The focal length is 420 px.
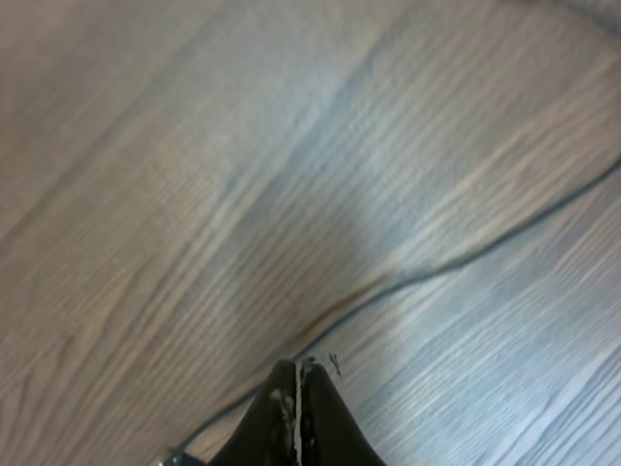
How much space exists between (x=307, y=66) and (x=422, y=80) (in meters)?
0.08

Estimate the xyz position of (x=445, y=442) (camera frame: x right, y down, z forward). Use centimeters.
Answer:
(10.3, 16.0, 32.1)

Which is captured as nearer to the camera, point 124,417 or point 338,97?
point 338,97

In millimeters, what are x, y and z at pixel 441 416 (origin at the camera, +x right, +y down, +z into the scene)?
(100, 139, 320)

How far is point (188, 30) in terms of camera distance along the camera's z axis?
30.5 centimetres

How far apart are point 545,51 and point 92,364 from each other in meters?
0.41

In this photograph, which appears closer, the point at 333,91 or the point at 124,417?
the point at 333,91

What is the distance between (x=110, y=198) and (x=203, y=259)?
3.33 inches

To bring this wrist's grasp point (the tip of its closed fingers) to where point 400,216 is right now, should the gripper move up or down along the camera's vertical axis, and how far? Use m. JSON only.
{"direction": "up", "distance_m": 0.046}

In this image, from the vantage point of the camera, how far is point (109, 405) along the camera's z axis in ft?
1.08

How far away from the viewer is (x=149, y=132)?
0.31 m

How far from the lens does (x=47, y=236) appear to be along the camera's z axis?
320 mm

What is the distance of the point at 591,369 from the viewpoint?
314 mm

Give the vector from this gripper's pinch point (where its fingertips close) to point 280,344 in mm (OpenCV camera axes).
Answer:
(-21, 51, 225)

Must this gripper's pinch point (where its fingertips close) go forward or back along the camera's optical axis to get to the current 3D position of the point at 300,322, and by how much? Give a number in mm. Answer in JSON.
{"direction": "forward", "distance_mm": 223}

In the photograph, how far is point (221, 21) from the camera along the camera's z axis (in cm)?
30.4

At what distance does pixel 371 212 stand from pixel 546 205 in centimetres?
12.6

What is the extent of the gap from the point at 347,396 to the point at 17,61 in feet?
1.17

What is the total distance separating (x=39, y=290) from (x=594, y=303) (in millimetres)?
422

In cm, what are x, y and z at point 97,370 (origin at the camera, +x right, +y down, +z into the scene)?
(-16.8, 10.9, 32.6)

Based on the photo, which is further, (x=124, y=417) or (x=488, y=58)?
(x=124, y=417)

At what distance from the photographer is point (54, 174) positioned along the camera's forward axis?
0.32 m

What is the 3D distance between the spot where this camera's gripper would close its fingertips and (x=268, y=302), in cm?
22.5

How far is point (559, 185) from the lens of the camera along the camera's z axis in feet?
1.00

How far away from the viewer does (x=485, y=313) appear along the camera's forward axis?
1.027 ft
